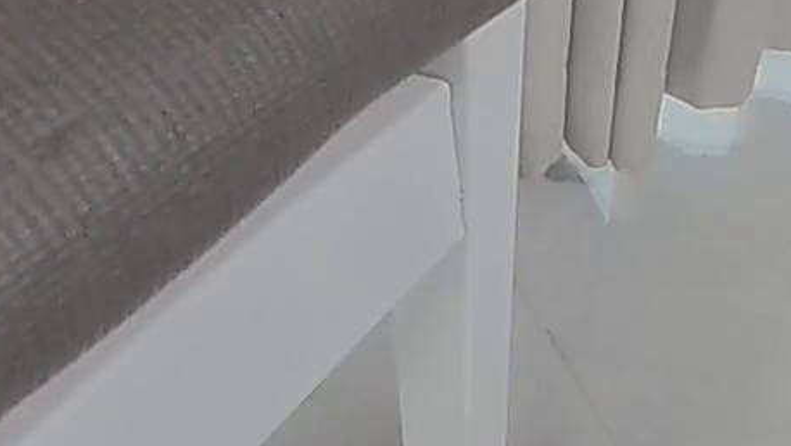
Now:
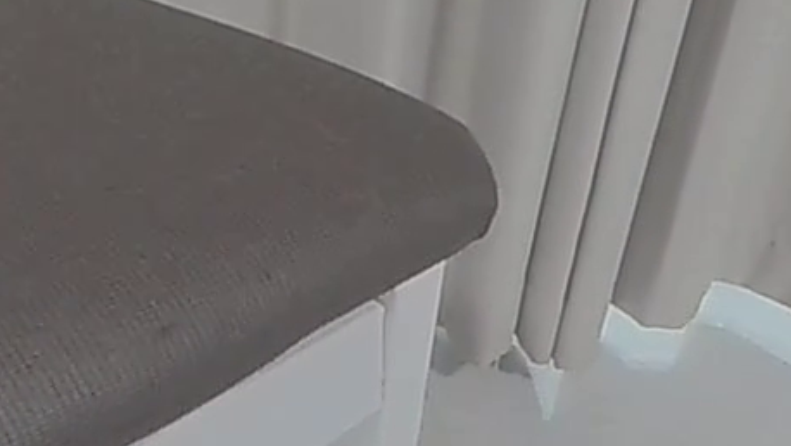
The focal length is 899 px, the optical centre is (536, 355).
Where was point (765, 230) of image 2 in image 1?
out of view
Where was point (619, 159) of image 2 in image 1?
out of view
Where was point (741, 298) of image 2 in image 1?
out of view
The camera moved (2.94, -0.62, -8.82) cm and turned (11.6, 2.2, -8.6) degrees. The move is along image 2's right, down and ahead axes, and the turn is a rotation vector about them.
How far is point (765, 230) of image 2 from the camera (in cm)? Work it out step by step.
In image 1: out of view, so can't triangulate
Depth: about 103.5 cm
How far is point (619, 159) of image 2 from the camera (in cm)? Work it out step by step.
In image 1: out of view, so can't triangulate
Depth: about 77.8 cm
